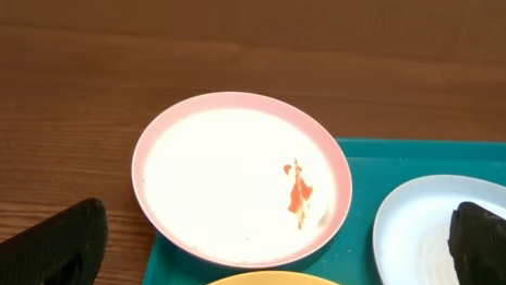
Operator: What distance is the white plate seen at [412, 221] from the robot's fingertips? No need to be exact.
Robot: 0.24 metres.
